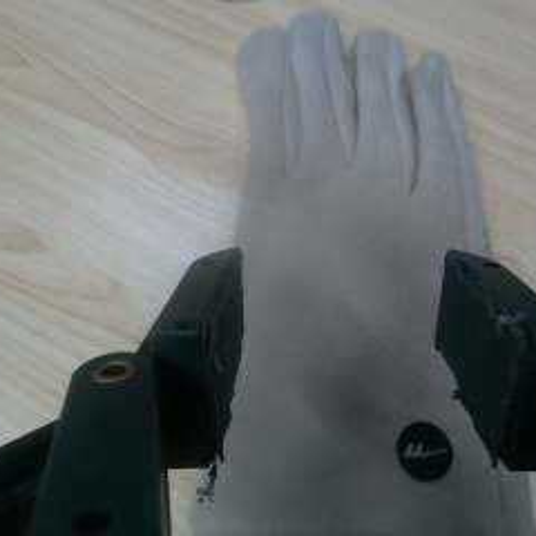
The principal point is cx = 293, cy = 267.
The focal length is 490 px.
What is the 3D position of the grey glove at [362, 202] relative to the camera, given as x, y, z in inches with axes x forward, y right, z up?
(6.5, 0.9, 0.9)
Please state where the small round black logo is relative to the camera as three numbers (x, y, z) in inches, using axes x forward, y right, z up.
(5.0, 1.4, -1.9)
